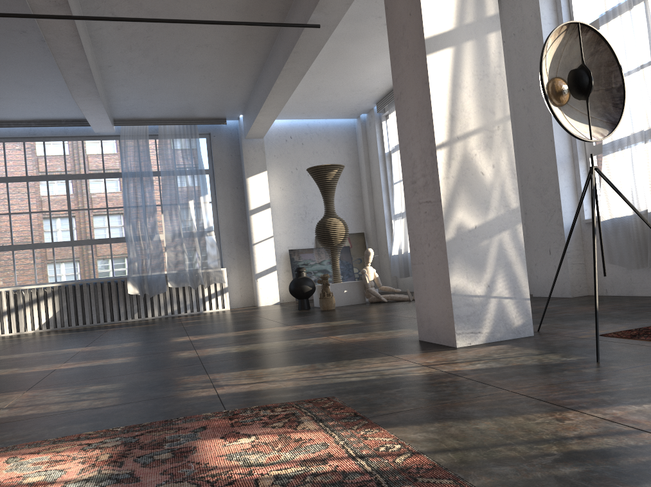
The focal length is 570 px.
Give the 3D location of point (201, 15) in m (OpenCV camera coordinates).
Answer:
(-1.57, -2.89, 7.36)

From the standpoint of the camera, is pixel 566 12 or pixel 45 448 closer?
pixel 45 448

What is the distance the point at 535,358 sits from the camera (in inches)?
116

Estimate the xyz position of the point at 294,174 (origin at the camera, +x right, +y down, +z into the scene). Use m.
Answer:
(-0.68, -1.53, 12.63)

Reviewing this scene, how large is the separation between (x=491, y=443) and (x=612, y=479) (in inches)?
16.0

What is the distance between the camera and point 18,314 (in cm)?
1069

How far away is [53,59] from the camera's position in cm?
832

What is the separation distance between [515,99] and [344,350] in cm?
454

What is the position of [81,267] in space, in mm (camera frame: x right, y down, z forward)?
(-4750, 479, 11307)

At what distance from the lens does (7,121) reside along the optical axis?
10.9 m

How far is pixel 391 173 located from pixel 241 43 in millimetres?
4797

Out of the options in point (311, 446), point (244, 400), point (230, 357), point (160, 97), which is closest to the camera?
point (311, 446)

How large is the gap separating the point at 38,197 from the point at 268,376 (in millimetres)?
9586

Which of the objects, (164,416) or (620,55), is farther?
(620,55)

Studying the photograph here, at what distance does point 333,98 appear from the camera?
11297 mm

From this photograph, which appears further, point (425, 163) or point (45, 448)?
point (425, 163)

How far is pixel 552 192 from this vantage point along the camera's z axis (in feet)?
21.3

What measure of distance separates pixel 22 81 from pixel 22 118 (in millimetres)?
2047

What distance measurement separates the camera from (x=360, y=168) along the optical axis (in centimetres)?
1301

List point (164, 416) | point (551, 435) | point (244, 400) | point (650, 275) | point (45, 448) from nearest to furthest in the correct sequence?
point (551, 435)
point (45, 448)
point (164, 416)
point (244, 400)
point (650, 275)

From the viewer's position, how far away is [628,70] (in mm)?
5608

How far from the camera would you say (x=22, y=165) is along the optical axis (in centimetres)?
1117

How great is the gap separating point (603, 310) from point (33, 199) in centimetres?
1033
